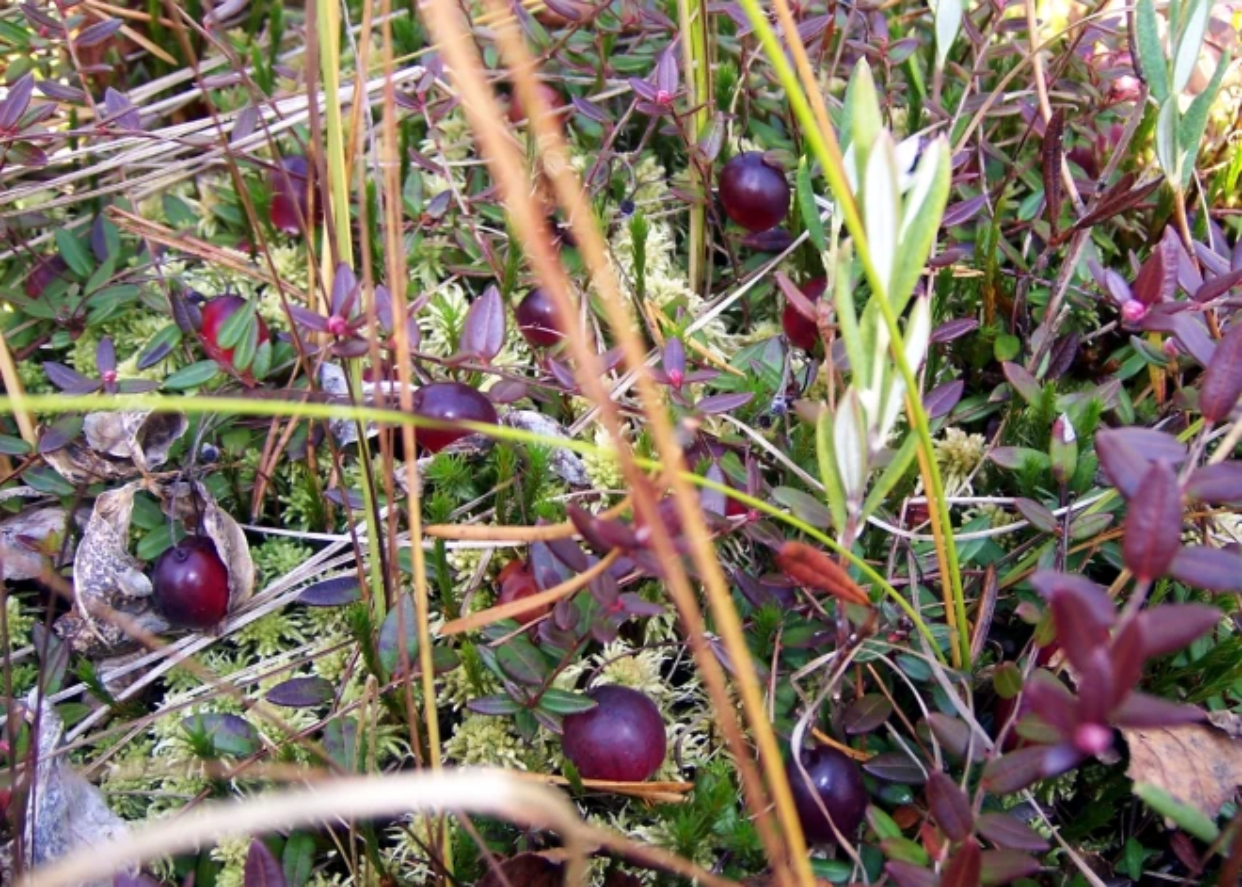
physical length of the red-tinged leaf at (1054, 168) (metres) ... 0.019
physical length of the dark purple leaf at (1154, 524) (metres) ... 0.012
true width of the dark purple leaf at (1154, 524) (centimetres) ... 0.6
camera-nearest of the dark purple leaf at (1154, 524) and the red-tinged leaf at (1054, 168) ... dark purple leaf
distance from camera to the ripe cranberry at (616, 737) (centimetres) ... 20.7
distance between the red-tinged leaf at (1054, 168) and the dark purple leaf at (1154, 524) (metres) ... 0.085
